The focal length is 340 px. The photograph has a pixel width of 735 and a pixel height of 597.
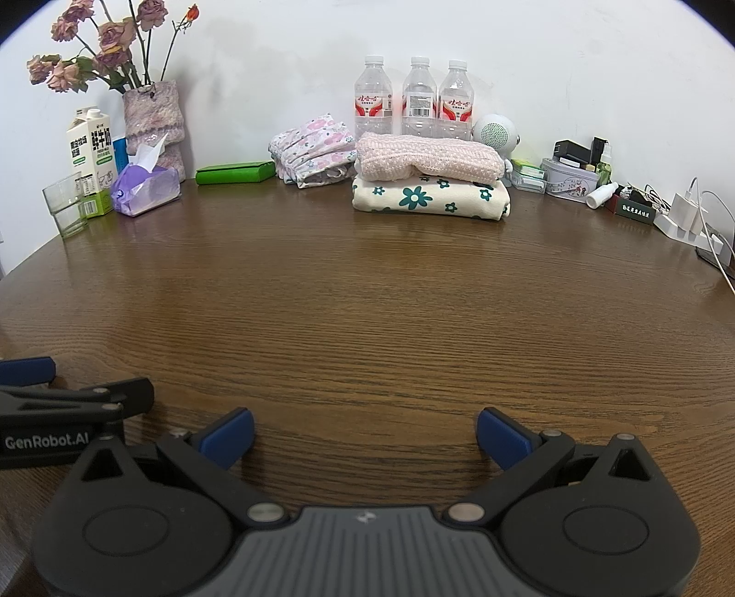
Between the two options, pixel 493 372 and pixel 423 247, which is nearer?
pixel 493 372

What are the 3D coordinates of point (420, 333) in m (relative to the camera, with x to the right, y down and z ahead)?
(0.033, 0.001, 0.214)

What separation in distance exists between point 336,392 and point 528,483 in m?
0.12

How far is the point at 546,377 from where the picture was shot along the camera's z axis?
18.2 cm

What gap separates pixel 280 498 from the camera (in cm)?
12.9

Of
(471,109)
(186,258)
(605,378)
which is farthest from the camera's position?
(471,109)

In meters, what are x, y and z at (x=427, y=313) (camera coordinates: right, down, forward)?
(0.041, -0.012, 0.231)

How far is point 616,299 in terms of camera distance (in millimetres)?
255

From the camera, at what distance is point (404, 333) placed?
214mm

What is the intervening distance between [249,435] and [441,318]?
0.15 m

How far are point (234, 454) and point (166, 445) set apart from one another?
4.1 cm

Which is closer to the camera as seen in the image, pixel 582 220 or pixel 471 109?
pixel 582 220

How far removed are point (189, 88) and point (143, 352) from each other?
695 millimetres

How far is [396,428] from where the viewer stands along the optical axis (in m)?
0.16

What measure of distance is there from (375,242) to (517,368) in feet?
0.62

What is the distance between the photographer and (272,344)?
0.20 m

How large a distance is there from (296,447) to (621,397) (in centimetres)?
19.1

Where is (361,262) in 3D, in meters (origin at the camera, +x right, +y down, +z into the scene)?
(-0.005, -0.059, 0.288)

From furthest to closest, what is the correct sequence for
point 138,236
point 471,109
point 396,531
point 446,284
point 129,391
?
point 471,109, point 138,236, point 446,284, point 129,391, point 396,531

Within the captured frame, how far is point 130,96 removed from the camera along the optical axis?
1.433 feet

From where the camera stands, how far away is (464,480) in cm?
13.6

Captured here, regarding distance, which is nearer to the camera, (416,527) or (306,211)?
(416,527)

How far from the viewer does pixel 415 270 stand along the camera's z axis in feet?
0.91
